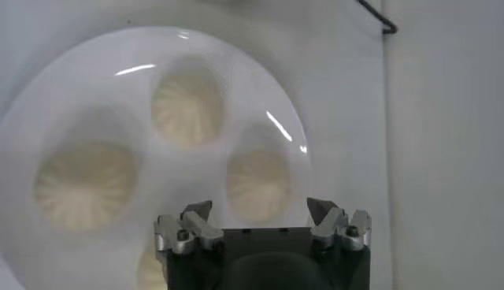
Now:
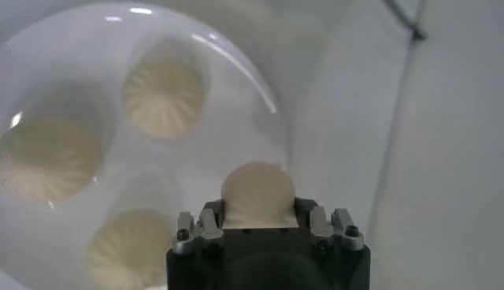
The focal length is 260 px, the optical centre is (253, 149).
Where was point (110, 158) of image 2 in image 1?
[146, 174]
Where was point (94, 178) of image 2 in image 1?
[134, 196]
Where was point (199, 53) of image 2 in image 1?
[215, 65]
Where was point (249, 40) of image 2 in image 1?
[255, 48]
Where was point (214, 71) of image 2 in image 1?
[230, 79]
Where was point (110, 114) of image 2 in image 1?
[141, 131]
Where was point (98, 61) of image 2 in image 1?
[125, 82]
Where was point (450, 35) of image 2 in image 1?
[411, 27]
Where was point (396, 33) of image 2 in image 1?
[369, 31]
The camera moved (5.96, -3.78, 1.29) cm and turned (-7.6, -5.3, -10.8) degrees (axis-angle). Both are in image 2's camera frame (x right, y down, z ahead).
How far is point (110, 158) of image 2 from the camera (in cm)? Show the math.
In image 1: (146, 174)
Lens distortion: small
Corrected for the turn = (146, 174) rotated by (7.6, 5.3, 10.8) degrees = (173, 122)
Shift in x = 173 − 110 = 63 px
Pixels from centre = 173 − 253 = -80 px
Depth = (focal length × move right − pixels from centre × move ahead) / shift = (260 × 5.96 − (-80) × 1.29) / 63 = (1549.6 − (-103.2)) / 63 = 1652.8 / 63 = 26.2 cm
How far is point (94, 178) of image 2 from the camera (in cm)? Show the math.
In image 1: (134, 196)
Lens distortion: small
Corrected for the turn = (134, 196) rotated by (7.6, 5.3, 10.8) degrees = (160, 140)
Shift in x = 160 − 94 = 66 px
Pixels from centre = 160 − 253 = -93 px
Depth = (focal length × move right − pixels from centre × move ahead) / shift = (260 × 5.96 − (-93) × 1.29) / 66 = (1549.6 − (-119.97)) / 66 = 1669.57 / 66 = 25.3 cm
